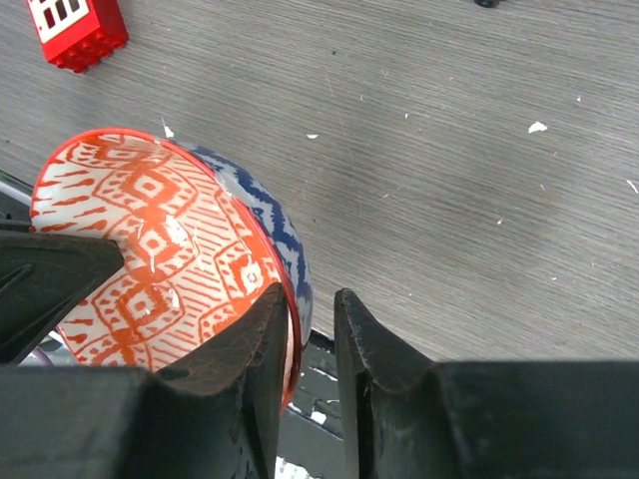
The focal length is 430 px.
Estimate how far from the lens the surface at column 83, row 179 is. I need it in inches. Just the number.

6.1

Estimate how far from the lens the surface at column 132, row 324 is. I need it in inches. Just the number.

7.6

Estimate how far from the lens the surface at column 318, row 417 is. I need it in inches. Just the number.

13.4

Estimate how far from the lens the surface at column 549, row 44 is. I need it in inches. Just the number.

10.4

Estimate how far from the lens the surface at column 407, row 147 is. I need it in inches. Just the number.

11.8

